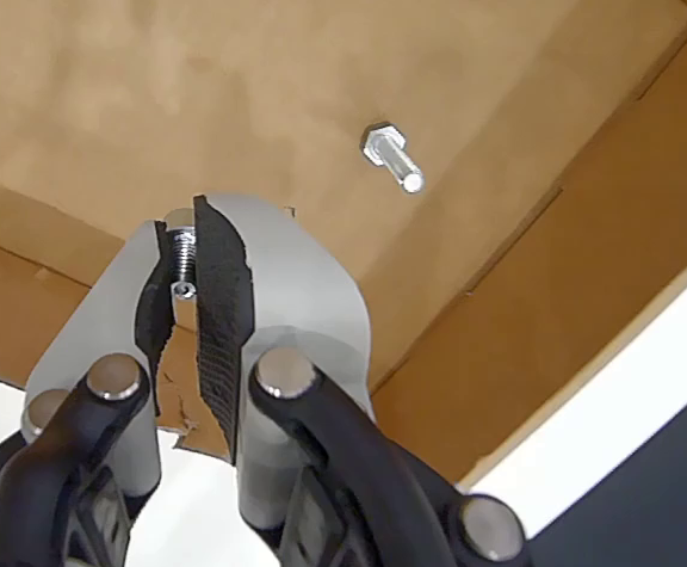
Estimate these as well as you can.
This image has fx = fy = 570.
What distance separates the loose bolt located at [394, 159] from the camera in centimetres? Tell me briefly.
The loose bolt located at [394, 159] appears at a camera distance of 19.1 cm.
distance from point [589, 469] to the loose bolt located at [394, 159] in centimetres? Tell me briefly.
Between point [589, 469] and the loose bolt located at [394, 159], the distance is 24.2 cm.
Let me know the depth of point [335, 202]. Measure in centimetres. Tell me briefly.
The depth of point [335, 202] is 22.0 cm.
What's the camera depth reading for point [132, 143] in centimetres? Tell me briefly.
The distance from the camera to point [132, 143] is 19.0 cm.
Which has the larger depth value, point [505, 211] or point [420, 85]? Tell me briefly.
Measured from the camera, the farther of point [505, 211] and point [420, 85] is point [505, 211].
